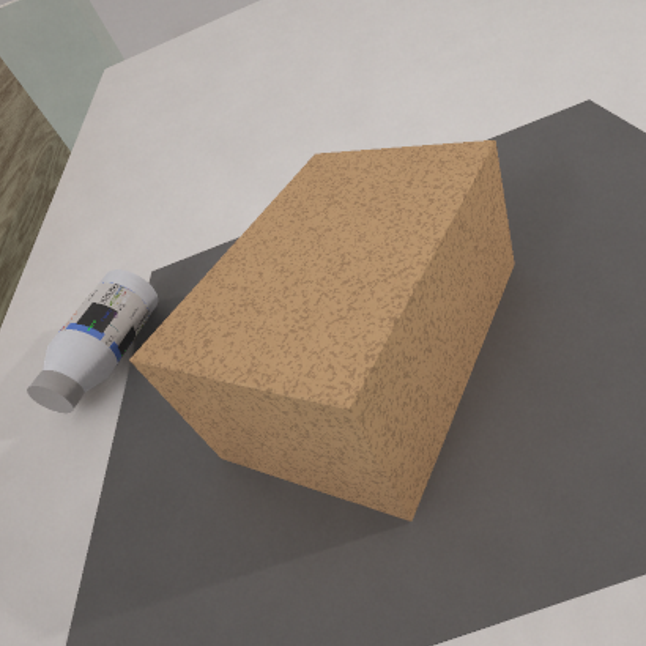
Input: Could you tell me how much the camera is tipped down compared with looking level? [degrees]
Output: About 39°
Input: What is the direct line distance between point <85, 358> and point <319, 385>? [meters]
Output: About 0.24 meters
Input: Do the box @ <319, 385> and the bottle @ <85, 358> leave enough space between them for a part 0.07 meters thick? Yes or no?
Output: Yes
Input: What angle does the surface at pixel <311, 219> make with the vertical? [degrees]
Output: About 90°
